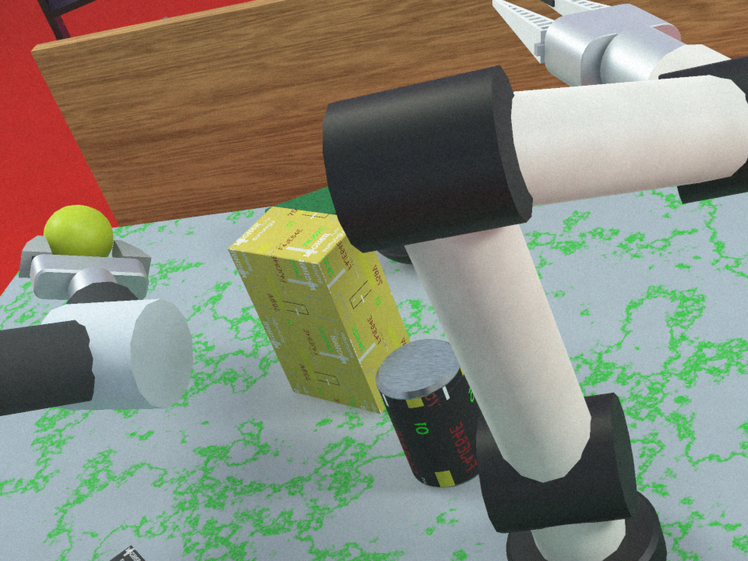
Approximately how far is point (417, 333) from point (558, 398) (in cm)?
46.7

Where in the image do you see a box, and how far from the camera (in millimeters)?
[320, 305], 1193 millimeters

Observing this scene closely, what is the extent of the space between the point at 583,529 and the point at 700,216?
0.486 m

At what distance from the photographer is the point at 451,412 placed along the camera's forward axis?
109.7 cm

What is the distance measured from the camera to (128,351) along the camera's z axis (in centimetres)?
114.2

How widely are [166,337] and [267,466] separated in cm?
15.7

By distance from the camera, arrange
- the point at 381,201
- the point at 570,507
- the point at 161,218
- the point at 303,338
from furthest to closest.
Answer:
the point at 161,218
the point at 303,338
the point at 570,507
the point at 381,201

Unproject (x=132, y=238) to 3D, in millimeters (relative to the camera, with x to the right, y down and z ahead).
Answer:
(-303, -52, 1685)

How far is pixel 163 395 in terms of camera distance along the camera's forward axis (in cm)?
118.1

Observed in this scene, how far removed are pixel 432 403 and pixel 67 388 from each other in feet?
1.039

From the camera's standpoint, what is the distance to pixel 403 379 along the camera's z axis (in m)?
1.100

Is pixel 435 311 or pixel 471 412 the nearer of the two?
pixel 435 311

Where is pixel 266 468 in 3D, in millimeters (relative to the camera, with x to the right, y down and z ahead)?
(-99, 173, 1240)

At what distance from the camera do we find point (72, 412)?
141.5 cm

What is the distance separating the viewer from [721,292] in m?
1.236

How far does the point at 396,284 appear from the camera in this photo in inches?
55.73

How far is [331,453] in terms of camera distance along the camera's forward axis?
4.029ft

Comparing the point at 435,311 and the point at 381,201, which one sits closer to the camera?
the point at 381,201
